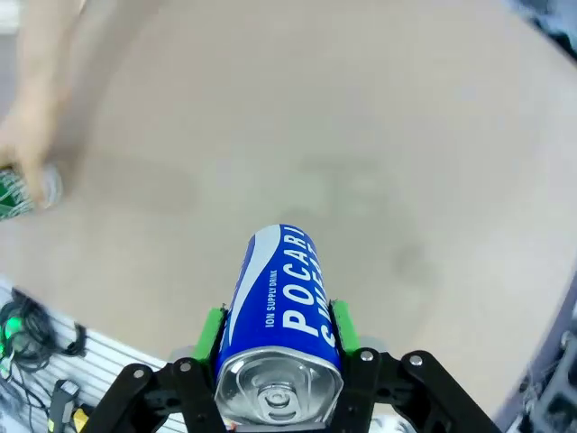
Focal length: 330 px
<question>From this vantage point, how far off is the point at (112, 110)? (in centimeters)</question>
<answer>I'd estimate 31.3 cm.</answer>
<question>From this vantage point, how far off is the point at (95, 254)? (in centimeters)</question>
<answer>I'd estimate 33.6 cm.</answer>
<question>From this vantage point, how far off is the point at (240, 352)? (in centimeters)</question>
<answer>I'd estimate 10.3 cm.</answer>
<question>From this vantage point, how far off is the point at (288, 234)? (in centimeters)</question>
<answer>I'd estimate 20.0 cm.</answer>
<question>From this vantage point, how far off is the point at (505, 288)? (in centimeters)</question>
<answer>I'd estimate 36.2 cm.</answer>
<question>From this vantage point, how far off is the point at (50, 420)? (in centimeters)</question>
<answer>I'd estimate 46.4 cm.</answer>
